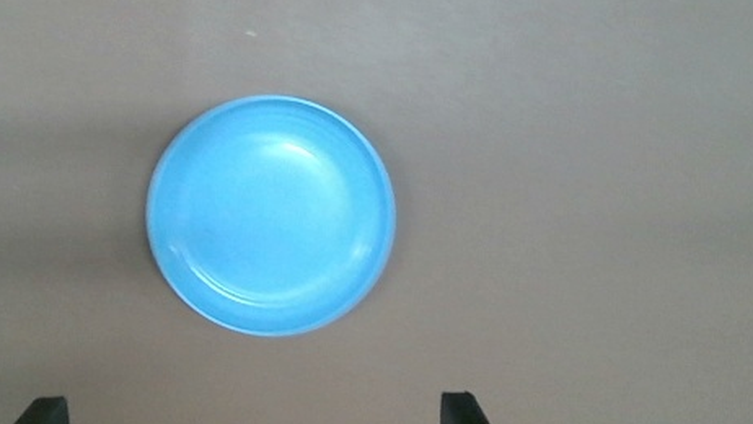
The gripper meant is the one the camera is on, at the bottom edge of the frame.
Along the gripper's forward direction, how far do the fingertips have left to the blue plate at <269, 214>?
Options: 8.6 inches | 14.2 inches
14.2 inches
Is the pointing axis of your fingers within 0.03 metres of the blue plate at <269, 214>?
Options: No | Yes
Yes
